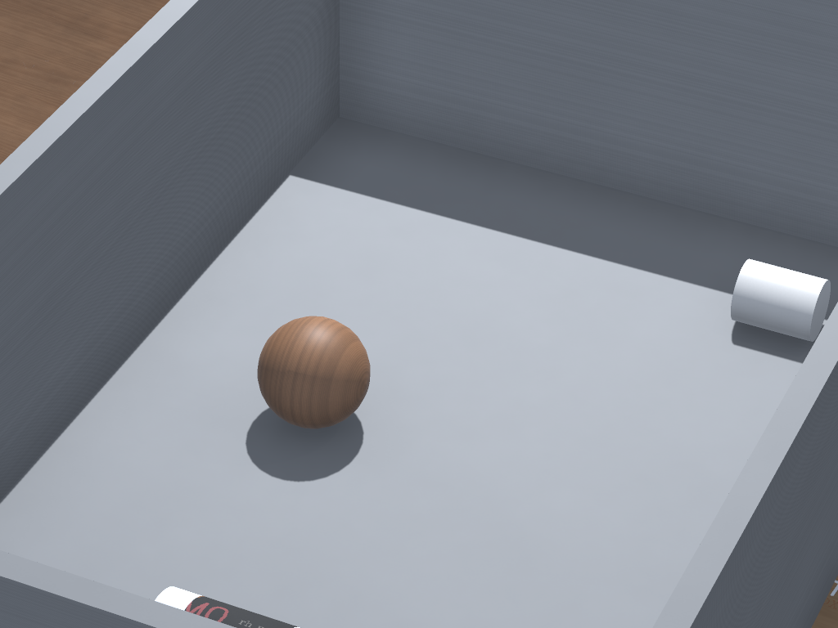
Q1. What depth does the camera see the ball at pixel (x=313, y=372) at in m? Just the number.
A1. 1.42

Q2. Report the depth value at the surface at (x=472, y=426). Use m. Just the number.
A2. 1.46

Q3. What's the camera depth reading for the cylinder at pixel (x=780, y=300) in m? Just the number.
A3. 1.51

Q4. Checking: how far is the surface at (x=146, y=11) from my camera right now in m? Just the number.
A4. 3.46

